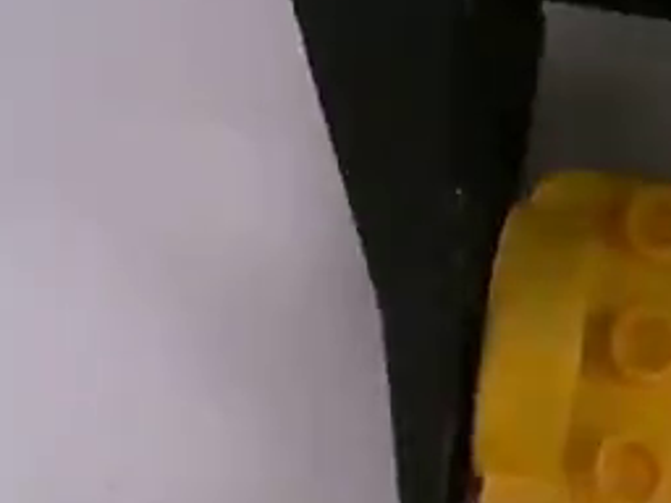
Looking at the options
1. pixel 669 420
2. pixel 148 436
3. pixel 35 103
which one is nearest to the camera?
pixel 669 420

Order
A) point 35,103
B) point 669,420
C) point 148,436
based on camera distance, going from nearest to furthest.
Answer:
point 669,420
point 148,436
point 35,103

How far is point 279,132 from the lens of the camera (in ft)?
0.536

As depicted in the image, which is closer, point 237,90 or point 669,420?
point 669,420

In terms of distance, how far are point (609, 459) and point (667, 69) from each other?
80 millimetres

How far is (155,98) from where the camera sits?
0.169 m

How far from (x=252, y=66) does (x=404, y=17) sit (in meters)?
0.075

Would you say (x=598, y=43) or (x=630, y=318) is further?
(x=598, y=43)

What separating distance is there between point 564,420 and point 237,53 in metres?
0.091

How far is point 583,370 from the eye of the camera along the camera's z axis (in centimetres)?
10.4

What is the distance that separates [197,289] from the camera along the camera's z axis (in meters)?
0.156

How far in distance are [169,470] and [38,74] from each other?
6.9 centimetres

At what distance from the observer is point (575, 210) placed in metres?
0.112

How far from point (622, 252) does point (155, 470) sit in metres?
0.074

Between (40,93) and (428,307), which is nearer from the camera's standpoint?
(428,307)

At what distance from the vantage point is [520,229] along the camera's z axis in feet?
0.368

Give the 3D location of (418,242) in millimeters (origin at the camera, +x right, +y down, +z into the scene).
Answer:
(9, -1, 106)

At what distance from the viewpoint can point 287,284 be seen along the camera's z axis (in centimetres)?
15.4

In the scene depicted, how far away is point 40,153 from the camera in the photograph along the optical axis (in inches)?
6.61

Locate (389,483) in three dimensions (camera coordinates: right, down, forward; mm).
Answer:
(8, 32, 141)

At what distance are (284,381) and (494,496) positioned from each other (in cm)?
4.7

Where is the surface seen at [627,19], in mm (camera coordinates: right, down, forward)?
(47, -37, 161)

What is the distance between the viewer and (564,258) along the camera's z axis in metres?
0.107
